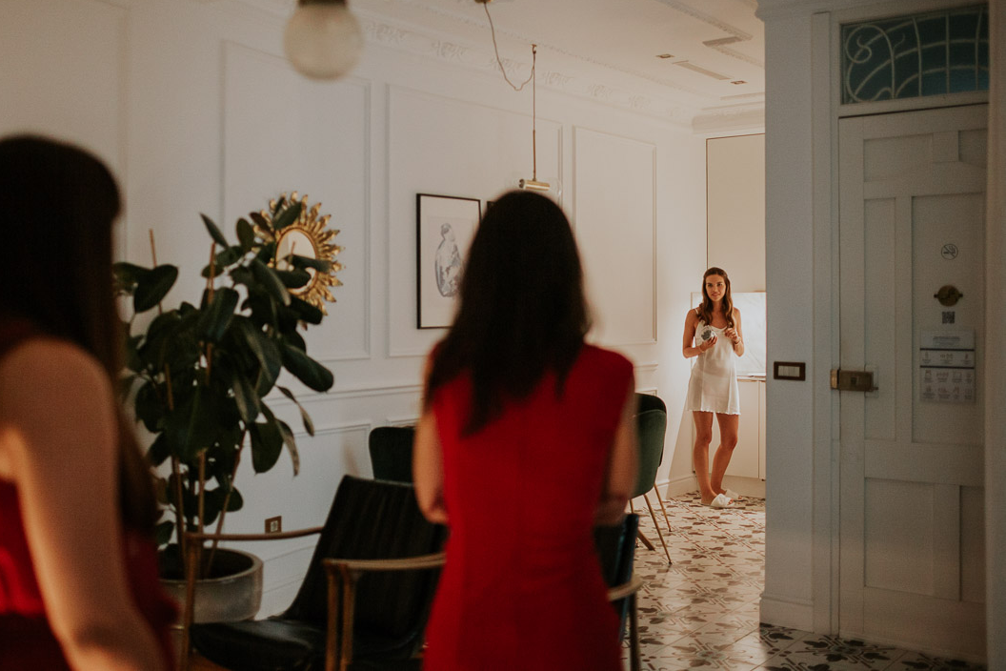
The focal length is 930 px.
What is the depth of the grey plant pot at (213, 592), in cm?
324.8
